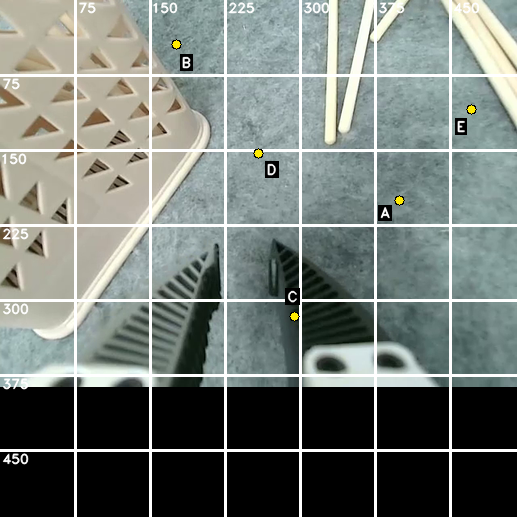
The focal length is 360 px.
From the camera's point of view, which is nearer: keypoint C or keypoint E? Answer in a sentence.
That's keypoint C.
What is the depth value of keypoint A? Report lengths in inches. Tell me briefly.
6.1 inches.
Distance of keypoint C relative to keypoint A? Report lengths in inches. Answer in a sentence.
My estimate is 3.4 inches.
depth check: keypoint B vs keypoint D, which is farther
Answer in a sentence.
My answer is keypoint B.
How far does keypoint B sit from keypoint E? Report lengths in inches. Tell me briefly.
Best guess: 6.7 inches.
